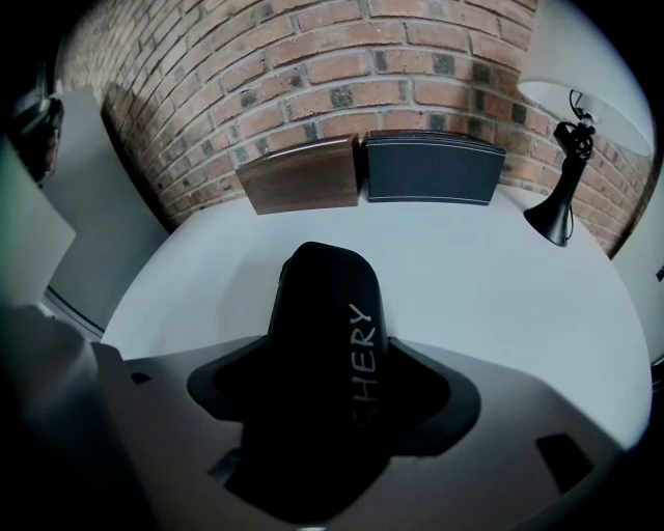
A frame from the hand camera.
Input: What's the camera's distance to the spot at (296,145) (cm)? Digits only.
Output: 29.3
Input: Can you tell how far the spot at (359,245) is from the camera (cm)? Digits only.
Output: 18.9
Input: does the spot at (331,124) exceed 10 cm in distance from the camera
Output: Yes
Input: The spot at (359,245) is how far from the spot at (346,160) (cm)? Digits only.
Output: 12.0
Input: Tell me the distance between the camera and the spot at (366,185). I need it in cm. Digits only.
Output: 27.9
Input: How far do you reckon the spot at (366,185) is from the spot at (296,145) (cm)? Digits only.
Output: 18.3
